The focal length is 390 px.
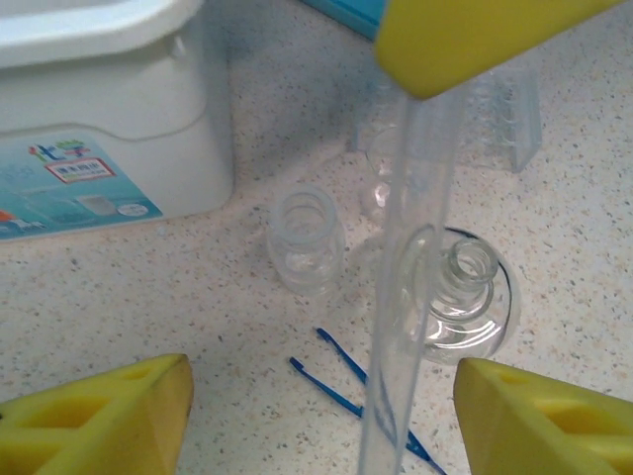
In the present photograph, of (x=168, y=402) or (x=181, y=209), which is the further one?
(x=181, y=209)

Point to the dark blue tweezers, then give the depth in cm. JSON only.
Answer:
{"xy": [340, 399], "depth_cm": 22.6}

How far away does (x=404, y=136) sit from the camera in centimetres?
30.7

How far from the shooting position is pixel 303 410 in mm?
229

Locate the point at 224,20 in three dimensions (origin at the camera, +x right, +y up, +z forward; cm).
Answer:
(-9.2, 21.5, 37.9)

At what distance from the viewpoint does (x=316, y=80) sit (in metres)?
0.341

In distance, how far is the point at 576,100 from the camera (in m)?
0.322

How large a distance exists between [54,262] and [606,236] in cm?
39.5

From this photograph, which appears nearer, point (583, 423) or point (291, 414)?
point (583, 423)

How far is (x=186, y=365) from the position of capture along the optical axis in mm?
91

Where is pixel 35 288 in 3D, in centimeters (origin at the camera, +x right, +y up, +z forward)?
(-19.8, -3.6, 26.8)

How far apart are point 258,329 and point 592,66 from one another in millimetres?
363

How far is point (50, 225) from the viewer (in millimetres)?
258

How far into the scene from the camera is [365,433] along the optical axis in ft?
0.728

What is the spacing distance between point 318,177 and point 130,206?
13.5 cm

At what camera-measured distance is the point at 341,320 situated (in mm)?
252

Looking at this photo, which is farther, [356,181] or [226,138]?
[356,181]

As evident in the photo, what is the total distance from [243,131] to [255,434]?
22.6 cm
